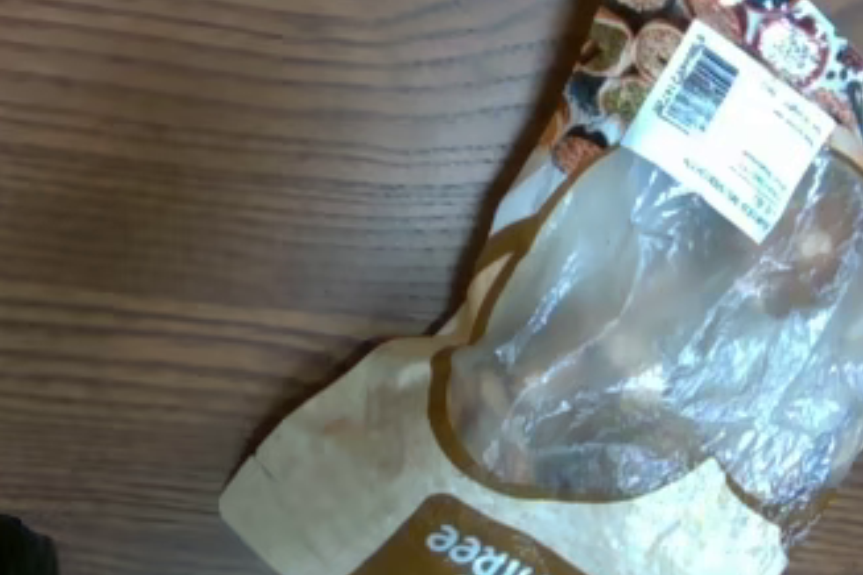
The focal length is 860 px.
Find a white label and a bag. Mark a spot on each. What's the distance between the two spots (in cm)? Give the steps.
White label: at (729, 130), depth ≈ 21.6 cm
Bag: at (537, 497), depth ≈ 22.2 cm
Difference in the image plane ≈ 10.6 cm
Depth difference = 22.2 - 21.6 = 0.6 cm
Total distance = sqrt(difference in the image plane^2 + depth difference^2) = sqrt(10.6^2 + 0.6^2) = 10.6 cm
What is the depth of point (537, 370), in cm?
22.0
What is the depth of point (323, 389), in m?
0.264
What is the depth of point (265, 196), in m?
0.257
